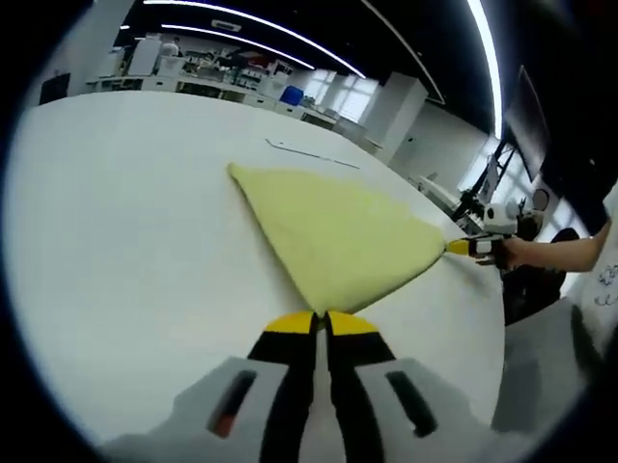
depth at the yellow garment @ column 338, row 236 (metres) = 0.217
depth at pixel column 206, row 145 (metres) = 0.278
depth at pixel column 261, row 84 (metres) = 1.982
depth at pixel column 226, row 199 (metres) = 0.196
